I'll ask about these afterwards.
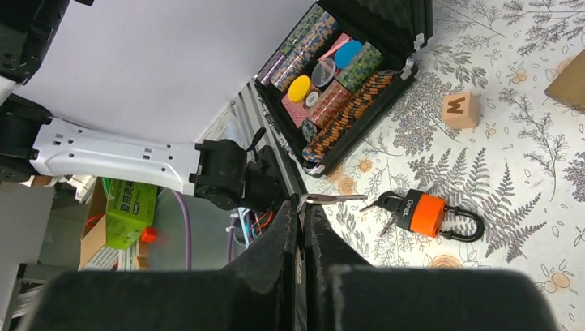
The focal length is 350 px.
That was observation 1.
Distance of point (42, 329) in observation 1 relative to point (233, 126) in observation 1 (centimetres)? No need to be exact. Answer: roughly 75 cm
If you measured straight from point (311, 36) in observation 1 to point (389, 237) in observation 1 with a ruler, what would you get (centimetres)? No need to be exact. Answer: roughly 37 cm
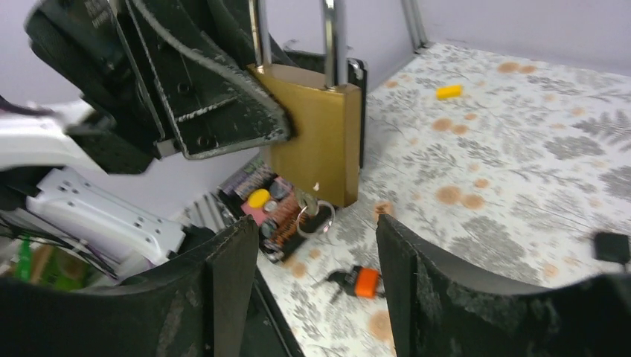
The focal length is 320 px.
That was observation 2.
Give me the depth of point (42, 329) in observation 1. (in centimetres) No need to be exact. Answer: roughly 3 cm
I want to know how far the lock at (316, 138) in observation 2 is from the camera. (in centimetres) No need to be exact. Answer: roughly 13 cm
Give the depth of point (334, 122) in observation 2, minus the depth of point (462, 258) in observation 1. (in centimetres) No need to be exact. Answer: -23 cm
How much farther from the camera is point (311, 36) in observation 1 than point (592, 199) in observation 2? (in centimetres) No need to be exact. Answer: 17 cm
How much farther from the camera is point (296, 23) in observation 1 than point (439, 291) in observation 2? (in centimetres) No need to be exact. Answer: 63 cm
